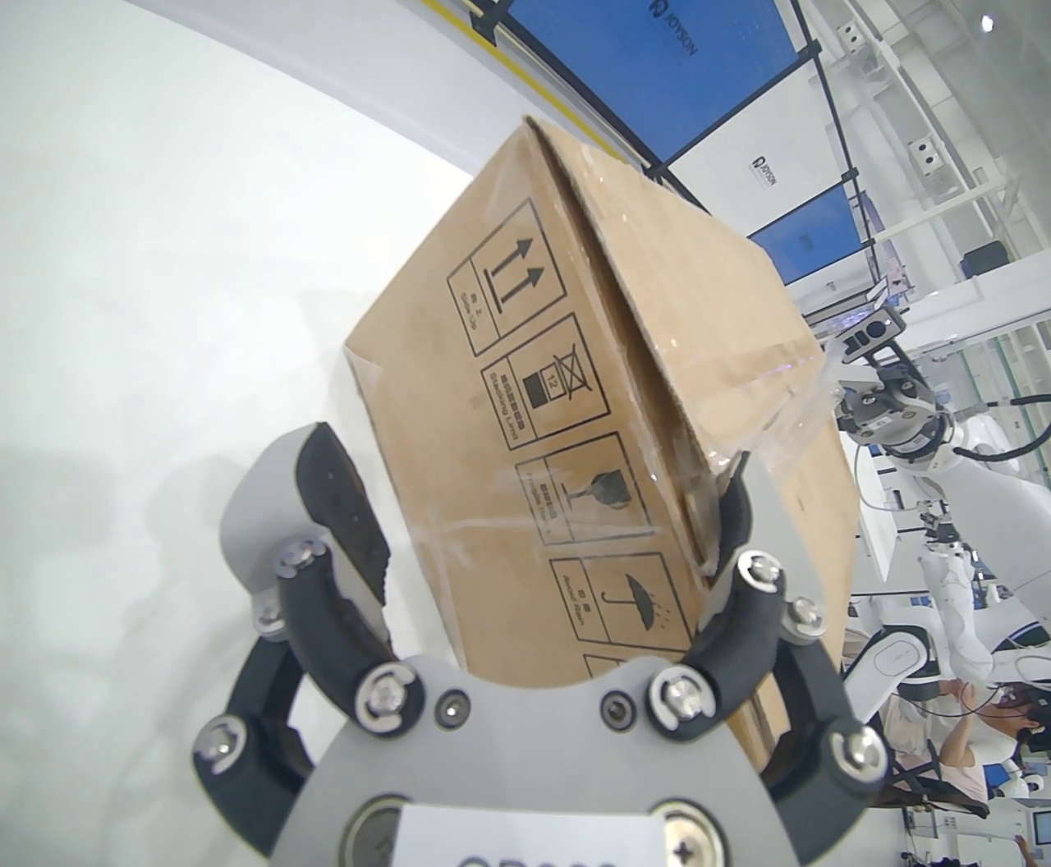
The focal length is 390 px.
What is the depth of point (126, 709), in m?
0.128
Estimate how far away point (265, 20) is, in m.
0.943
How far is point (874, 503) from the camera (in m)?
1.470
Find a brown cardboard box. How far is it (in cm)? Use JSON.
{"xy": [578, 347], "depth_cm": 12.4}
